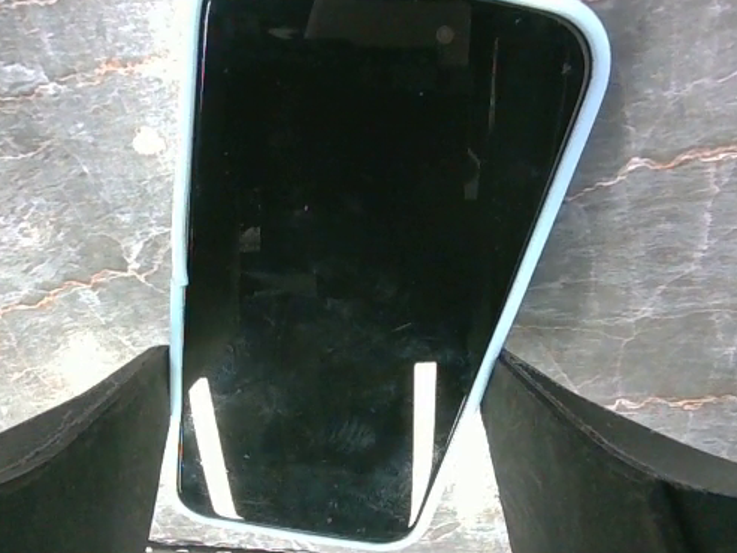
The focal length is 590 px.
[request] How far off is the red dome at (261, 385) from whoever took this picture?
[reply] not visible
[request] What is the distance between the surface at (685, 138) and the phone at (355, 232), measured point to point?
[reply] 7 centimeters
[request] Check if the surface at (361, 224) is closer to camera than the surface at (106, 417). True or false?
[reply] false
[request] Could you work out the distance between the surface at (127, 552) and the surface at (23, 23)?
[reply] 11 centimeters
